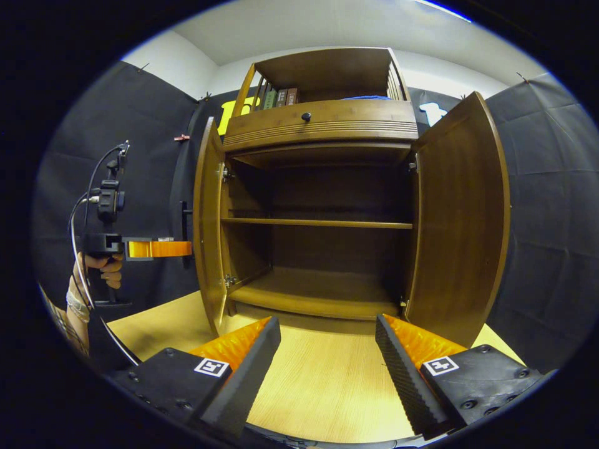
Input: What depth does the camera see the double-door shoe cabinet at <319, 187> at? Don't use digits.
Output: Seventy-nine centimetres.
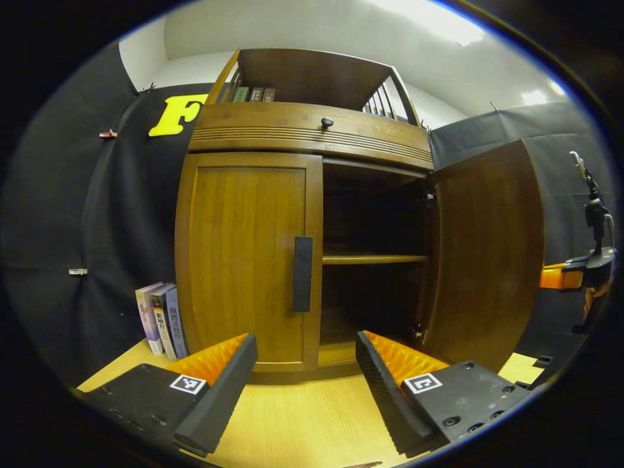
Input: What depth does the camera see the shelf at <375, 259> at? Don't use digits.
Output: Forty-two centimetres.
